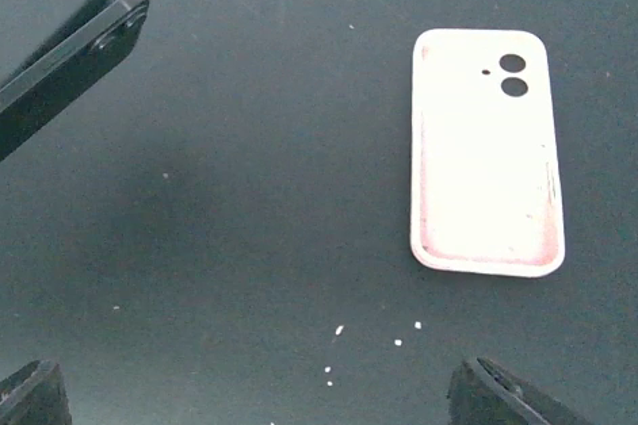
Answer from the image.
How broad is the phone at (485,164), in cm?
roughly 7.9 centimetres
